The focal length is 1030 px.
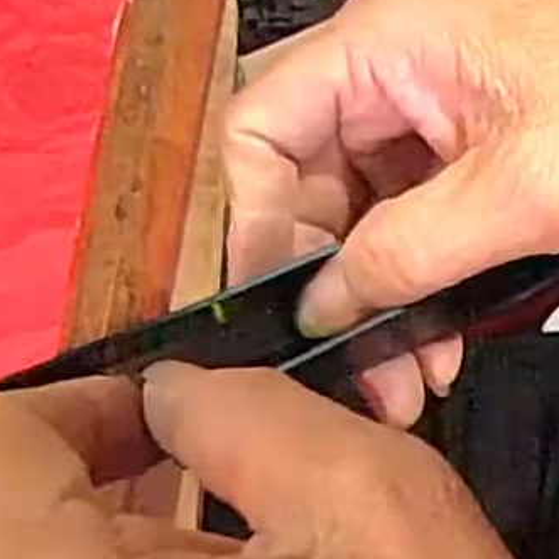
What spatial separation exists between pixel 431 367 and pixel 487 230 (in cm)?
5.2

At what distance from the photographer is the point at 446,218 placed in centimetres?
20.8

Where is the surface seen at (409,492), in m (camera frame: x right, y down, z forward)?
(0.018, 0.030, 0.143)

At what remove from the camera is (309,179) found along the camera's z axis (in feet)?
0.804

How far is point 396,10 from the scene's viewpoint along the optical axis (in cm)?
21.8

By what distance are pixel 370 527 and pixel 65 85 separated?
33.6 cm

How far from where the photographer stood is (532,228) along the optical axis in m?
0.206

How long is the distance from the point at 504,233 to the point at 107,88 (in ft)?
0.878

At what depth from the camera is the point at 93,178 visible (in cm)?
40.5

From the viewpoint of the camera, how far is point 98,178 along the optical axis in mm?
406

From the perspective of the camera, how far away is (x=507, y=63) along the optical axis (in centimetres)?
21.1

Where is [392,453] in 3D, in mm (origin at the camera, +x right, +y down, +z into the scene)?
(17, 26, 151)

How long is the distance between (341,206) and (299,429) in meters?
0.097

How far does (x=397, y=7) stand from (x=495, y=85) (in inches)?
1.07

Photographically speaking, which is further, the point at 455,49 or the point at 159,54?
the point at 159,54

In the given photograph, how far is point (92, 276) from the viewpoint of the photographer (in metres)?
0.378

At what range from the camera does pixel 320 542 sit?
0.463ft

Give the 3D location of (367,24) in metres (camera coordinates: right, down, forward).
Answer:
(0.019, -0.054, 0.217)
